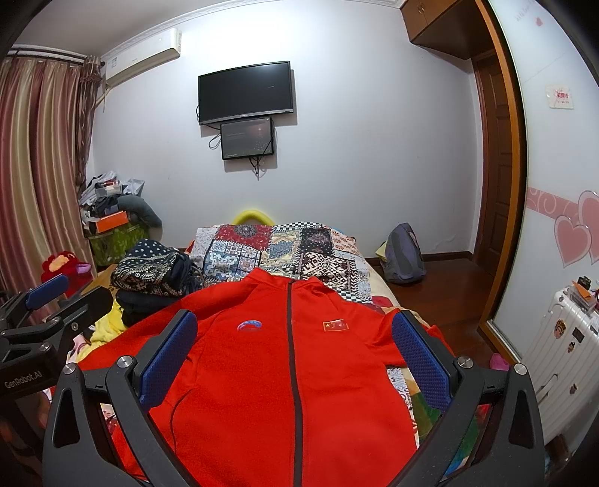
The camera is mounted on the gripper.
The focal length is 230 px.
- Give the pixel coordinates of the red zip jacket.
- column 284, row 374
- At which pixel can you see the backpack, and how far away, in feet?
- column 404, row 258, 4.9 feet
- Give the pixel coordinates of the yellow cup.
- I can't tell, because I don't see any yellow cup.
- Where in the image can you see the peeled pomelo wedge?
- This photo doesn't show any peeled pomelo wedge.
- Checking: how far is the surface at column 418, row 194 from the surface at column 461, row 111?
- I get 3.0 feet.
